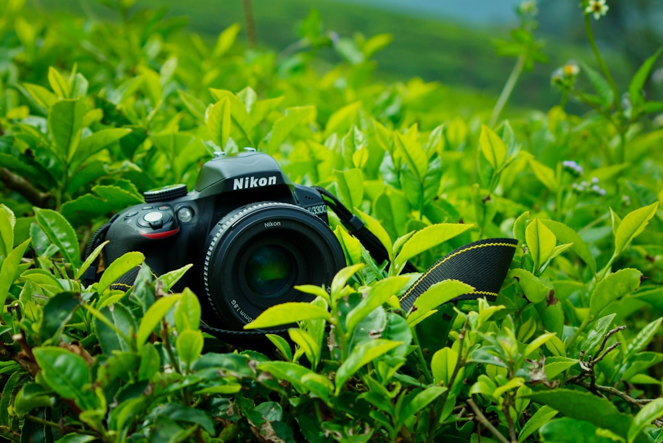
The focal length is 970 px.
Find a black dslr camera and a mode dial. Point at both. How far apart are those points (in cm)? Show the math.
Black dslr camera: pixel (233, 238), depth ≈ 49.7 cm
Mode dial: pixel (165, 193), depth ≈ 53.0 cm
Gap across the image ≈ 4.7 cm
Depth gap = 53.0 - 49.7 = 3.3 cm
Distance = √(gap across the image² + depth gap²) = √(4.7² + 3.3²) = 5.7 cm
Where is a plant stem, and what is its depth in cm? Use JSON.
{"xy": [602, 62], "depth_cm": 68.2}
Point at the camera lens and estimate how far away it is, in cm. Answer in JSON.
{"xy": [266, 259], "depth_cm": 52.1}
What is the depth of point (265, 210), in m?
0.506
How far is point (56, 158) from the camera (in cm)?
58.2
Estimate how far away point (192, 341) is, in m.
0.409
